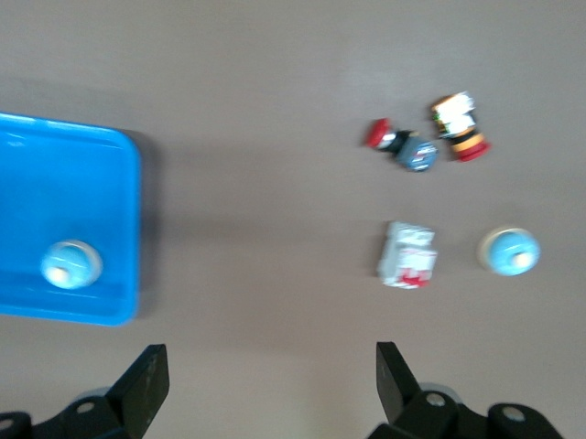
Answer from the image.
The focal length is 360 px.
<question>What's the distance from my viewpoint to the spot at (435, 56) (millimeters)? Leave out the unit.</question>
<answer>413</answer>
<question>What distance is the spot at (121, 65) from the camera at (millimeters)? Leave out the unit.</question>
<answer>415</answer>
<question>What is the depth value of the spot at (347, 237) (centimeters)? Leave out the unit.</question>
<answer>47.5</answer>
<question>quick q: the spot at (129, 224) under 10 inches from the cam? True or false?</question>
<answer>False.</answer>
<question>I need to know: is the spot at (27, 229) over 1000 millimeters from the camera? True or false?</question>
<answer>False.</answer>
